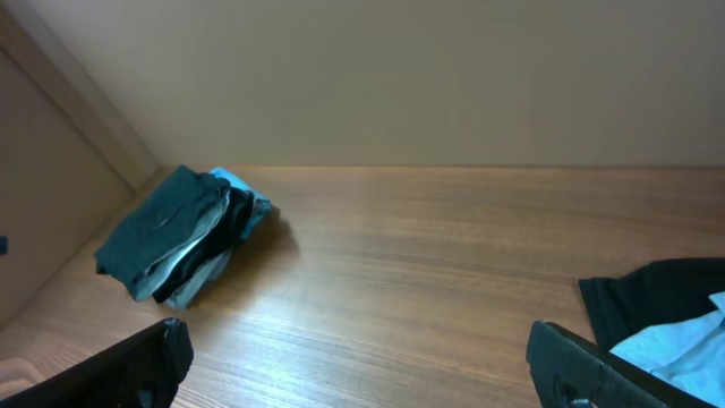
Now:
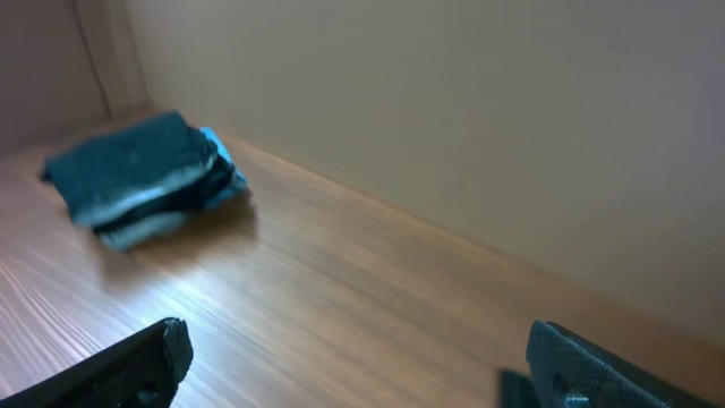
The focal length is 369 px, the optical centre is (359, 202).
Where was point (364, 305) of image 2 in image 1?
[420, 271]
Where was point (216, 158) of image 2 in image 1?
[230, 191]
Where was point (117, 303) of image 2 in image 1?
[202, 354]
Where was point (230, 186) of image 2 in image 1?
[256, 211]
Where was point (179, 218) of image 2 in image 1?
[223, 258]
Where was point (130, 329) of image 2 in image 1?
[223, 372]
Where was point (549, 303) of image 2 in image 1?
[609, 195]
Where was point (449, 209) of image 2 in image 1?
[468, 145]
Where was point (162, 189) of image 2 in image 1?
[196, 240]
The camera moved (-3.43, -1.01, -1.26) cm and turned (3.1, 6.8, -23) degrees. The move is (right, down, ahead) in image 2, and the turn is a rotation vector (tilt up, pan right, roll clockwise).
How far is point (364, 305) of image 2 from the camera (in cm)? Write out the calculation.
Same point in image 1: (420, 271)
Lens distortion: small
Without the rotation = (420, 271) rotated by (-3.1, -6.8, 23) degrees = (342, 301)
Disparity in x = 342 - 364 = -22 px
Pixels from centre = 342 - 359 = -17 px
Depth = (focal length * move right - pixels from centre * move ahead) / disparity = (369 * (-3.43) - (-17) * (-1.26)) / (-22) = (-1265.67 - 21.42) / (-22) = -1287.09 / (-22) = 58.5 cm
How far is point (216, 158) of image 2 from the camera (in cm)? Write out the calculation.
Same point in image 1: (230, 191)
Lens distortion: small
Without the rotation = (230, 191) rotated by (-3.1, -6.8, 23) degrees = (192, 150)
Disparity in x = 192 - 216 = -24 px
Pixels from centre = 192 - 359 = -167 px
Depth = (focal length * move right - pixels from centre * move ahead) / disparity = (369 * (-3.43) - (-167) * (-1.26)) / (-24) = (-1265.67 - 210.42) / (-24) = -1476.09 / (-24) = 61.5 cm
